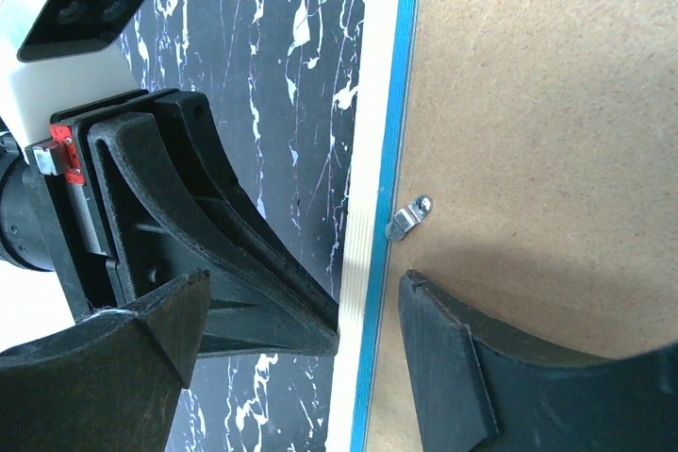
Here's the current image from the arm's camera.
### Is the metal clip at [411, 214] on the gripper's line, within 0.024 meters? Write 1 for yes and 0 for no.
0

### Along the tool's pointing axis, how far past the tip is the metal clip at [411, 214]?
15 millimeters more.

